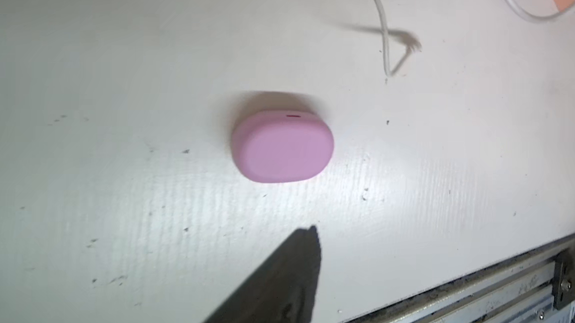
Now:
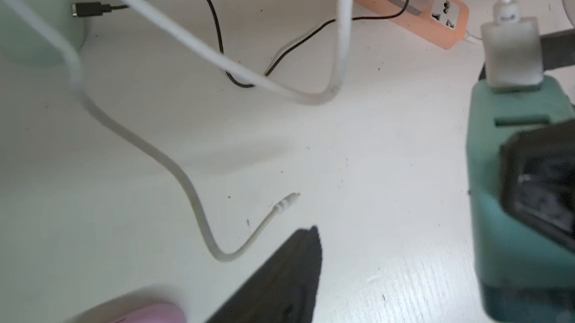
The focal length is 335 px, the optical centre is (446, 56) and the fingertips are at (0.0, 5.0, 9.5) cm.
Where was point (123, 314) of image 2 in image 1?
[296, 110]
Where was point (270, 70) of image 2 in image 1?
out of view
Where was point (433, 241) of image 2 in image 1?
[492, 165]
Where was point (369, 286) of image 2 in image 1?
[443, 176]
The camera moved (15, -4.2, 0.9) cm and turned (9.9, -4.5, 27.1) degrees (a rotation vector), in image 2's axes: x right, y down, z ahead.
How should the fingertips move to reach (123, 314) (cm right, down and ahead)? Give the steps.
Same point in image 1: (296, 110)
Lens distortion: small
With the camera's turn undone = (296, 110) rotated by (-9.9, 4.5, -27.1) degrees = (373, 227)
Disparity in x = 373 - 123 = 250 px
Pixels from centre = 373 - 446 = -73 px
Depth = (focal length * move right - pixels from centre * move ahead) / disparity = (335 * 15 - (-73) * 0.9) / 250 = (5025 - (-65.7)) / 250 = 5090.7 / 250 = 20.4 cm
Right of the camera: about -19.7 cm
Down from the camera: about 14.8 cm
Offset = (right, down, depth) - fingertips = (-19.7, 14.8, 20.4) - (0.0, 5.0, 9.5) = (-19.7, 9.8, 10.9) cm
Between the fingers? no
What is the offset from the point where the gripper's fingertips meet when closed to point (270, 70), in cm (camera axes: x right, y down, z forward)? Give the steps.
Same point in image 1: out of view, so can't triangulate
Estimated depth: about 29.9 cm
Right of the camera: about -15.6 cm
Down from the camera: about 1.1 cm
Offset = (right, down, depth) - fingertips = (-15.6, 1.1, 29.9) - (0.0, 5.0, 9.5) = (-15.6, -3.9, 20.4) cm
Between the fingers? no
